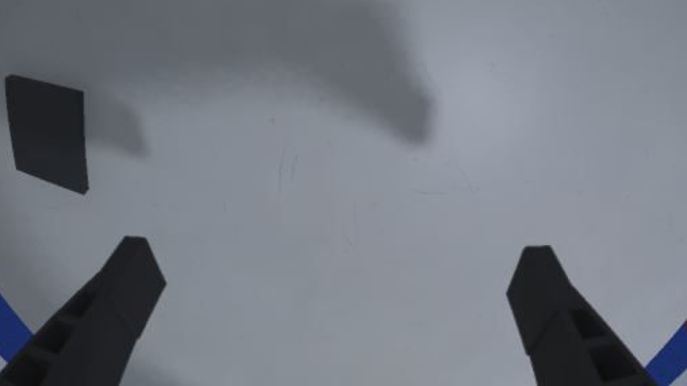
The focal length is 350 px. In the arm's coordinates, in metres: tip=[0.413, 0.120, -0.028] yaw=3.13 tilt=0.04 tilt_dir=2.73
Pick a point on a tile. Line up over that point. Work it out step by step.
Tile: at (48, 132)
Spot straight below the gripper: (335, 162)
Offset right in the picture ≈ -0.145 m
Offset up in the picture ≈ 0.027 m
Picture right, in the arm's axes = (cos(yaw), sin(yaw)) = (cos(3.13), sin(3.13)) = (-1.000, 0.012)
Picture up, in the arm's axes = (-sin(yaw), cos(yaw)) = (-0.012, -1.000)
Move = offset right * picture right + offset up * picture up = -0.145 * (-1.000, 0.012) + 0.027 * (-0.012, -1.000) = (0.145, -0.029) m
Goal = tip + move = (0.413, 0.120) + (0.145, -0.029) = (0.558, 0.091) m
Length of the move = sqrt(0.145^2 + (-0.029)^2) = 0.148 m
Lined up already (within 0.02 m)? 0.148 >= 0.02, so no
